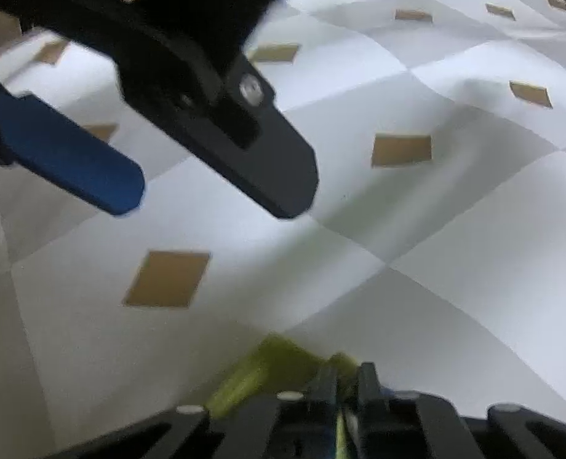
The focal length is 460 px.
Q1. How far does the point at (544, 432) lie from the point of view of this shot?
A: 4.1 centimetres
B: 2.3 centimetres
C: 7.1 centimetres
D: 12.4 centimetres
A1. C

Q2. Say whether the point at (421, 233) sits closer to the lens than the point at (471, 376) does.
A: Yes
B: No
A2. B

Q3. Of the point at (103, 67) and the point at (263, 417), which sits deeper in the scene?
A: the point at (263, 417)
B: the point at (103, 67)
A3. B

Q4. Based on this photo, what's the distance between the point at (421, 233) and the point at (507, 174)?
A: 15.6 centimetres
B: 8.2 centimetres
A4. B

Q5. How far from the camera would you say the point at (402, 456) is?
A: 8.8 centimetres
B: 18.1 centimetres
A5. A

Q6. What is the Euclidean distance between the point at (103, 67) and the point at (544, 432)?
A: 87.5 centimetres
B: 47.9 centimetres
A6. B

